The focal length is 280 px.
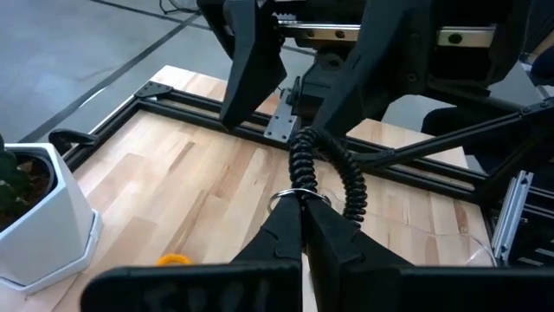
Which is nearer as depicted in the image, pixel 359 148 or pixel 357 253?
pixel 357 253

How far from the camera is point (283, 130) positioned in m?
0.58

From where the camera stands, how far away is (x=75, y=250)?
1.151ft

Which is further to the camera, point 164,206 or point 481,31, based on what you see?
point 164,206

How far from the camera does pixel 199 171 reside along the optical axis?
0.51 meters

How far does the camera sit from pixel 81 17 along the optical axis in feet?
8.64

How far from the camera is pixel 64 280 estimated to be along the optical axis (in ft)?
1.19

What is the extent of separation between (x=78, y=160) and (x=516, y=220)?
29.24 inches

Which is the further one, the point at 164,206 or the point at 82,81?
the point at 82,81

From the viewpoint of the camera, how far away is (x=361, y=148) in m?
0.58

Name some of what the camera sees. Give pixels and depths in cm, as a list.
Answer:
- black spring keychain (353, 184): 12.4 cm

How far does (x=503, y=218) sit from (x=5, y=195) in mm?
678

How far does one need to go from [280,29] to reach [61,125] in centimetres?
204.6

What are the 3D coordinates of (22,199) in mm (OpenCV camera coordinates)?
(-271, 43, 293)

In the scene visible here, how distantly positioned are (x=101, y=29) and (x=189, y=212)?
2.85 metres

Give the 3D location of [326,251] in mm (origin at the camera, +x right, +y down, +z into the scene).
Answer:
(12, 24, 72)

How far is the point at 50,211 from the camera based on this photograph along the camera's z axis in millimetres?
291

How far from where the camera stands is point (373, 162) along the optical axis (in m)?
0.53
